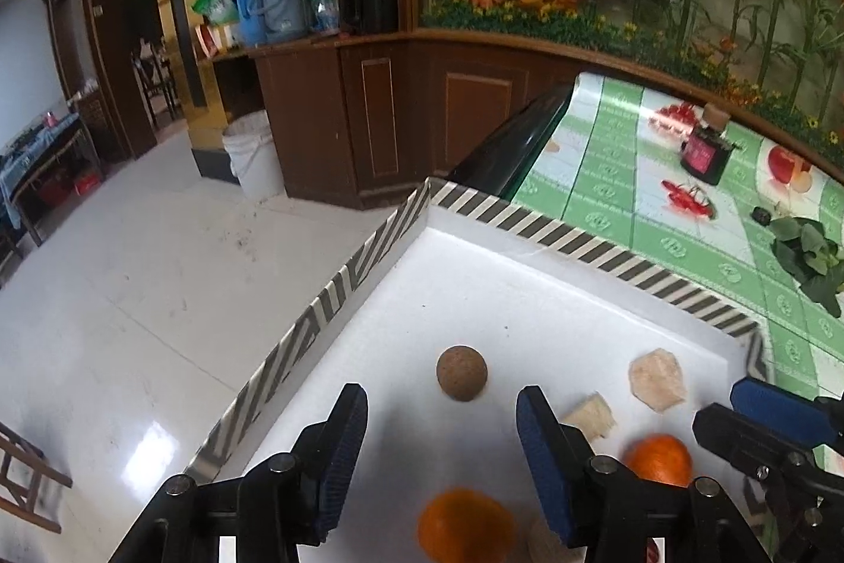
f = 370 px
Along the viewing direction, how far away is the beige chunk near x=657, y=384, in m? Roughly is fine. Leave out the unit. 0.16
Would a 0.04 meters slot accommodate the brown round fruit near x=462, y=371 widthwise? Yes
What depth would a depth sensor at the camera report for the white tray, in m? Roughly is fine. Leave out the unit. 0.19
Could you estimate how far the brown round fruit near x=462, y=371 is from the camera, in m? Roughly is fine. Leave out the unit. 0.16
